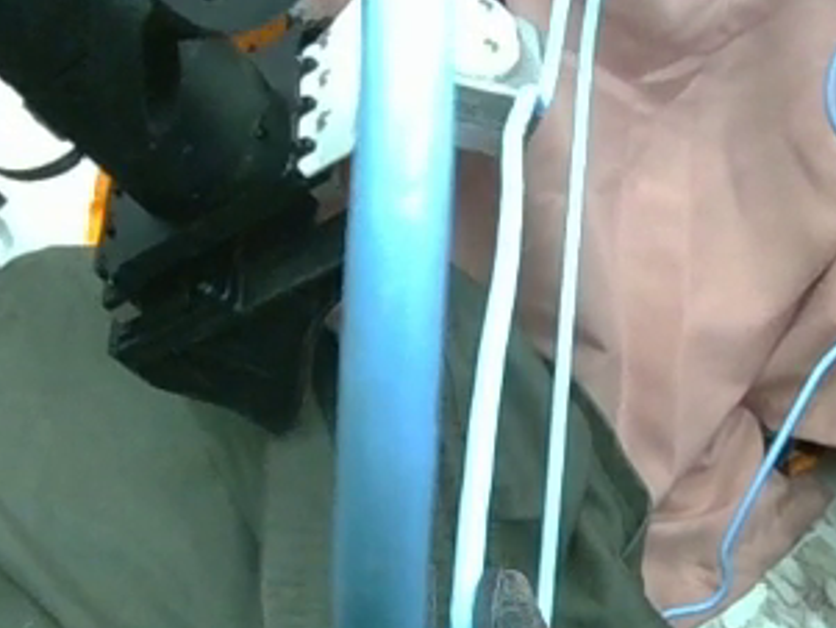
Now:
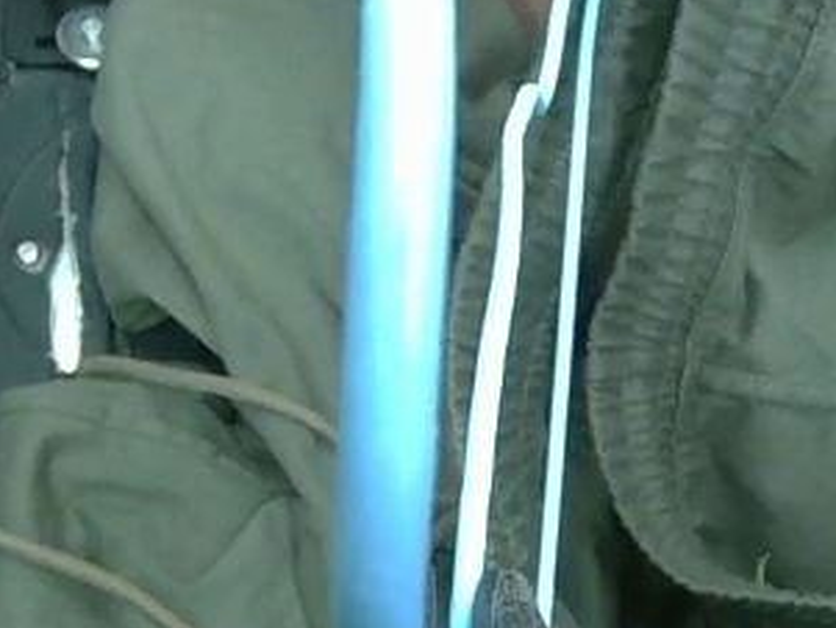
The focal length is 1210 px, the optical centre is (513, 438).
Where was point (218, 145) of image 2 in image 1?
[56, 504]
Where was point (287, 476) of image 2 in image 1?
out of view
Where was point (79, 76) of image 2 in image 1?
out of view
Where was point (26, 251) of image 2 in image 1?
out of view
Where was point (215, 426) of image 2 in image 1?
out of view
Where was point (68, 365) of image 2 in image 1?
out of view
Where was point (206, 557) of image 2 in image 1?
out of view
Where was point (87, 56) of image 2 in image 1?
out of view
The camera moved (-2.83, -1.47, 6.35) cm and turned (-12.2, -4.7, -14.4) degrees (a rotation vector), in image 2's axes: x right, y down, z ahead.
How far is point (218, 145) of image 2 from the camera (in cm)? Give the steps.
Match in image 1: (56, 504)
Lens distortion: small
Without the rotation = (56, 504) rotated by (12.2, 4.7, 14.4) degrees = (188, 145)
Parallax in x = 188 - 218 = -30 px
Pixels from centre = 188 - 513 = -325 px
Depth = (focal length · move right - pixels from centre · move ahead) / parallax = (1210 · (-2.83) - (-325) · 6.35) / (-30) = (-3424.3 - (-2063.75)) / (-30) = -1360.55 / (-30) = 45.4 cm
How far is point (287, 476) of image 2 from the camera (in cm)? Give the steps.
Match in image 1: out of view, so can't triangulate
Estimated depth ≈ 38.1 cm
